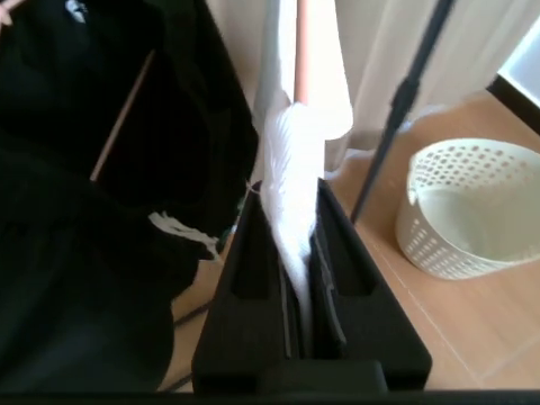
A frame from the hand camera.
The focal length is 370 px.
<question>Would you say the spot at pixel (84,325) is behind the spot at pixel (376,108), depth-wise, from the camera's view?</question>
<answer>No</answer>
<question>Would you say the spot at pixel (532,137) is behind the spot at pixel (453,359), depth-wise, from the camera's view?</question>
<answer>Yes</answer>
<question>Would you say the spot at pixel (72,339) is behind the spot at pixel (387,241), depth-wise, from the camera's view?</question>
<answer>No</answer>
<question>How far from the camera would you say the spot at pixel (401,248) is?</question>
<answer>The spot at pixel (401,248) sits about 123.0 cm away.</answer>
